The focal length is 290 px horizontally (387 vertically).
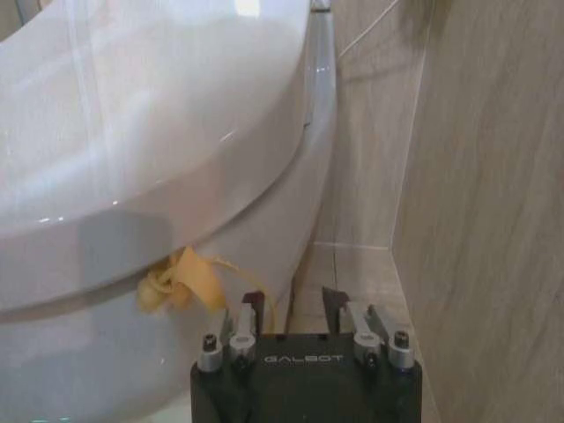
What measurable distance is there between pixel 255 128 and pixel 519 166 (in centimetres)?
37.0

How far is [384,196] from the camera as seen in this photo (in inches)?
32.13

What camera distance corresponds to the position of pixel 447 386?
51.8 centimetres

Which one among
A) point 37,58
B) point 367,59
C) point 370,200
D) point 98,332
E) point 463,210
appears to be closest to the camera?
point 98,332

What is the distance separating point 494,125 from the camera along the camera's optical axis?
1.418 feet

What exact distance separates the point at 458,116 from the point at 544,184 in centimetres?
24.0

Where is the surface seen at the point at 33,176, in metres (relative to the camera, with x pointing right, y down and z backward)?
(-0.153, -0.017, -0.170)

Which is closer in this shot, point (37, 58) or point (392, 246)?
point (37, 58)

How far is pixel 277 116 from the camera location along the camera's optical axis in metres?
0.233

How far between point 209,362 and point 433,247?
0.610 m

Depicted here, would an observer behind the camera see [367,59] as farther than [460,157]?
Yes

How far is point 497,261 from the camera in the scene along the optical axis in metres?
0.406

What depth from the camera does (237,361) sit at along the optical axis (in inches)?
4.77

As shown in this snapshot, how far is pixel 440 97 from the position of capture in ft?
2.055

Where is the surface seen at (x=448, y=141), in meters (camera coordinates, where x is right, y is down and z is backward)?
(0.333, -0.112, -0.578)

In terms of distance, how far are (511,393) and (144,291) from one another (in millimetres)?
445

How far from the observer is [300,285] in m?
0.828
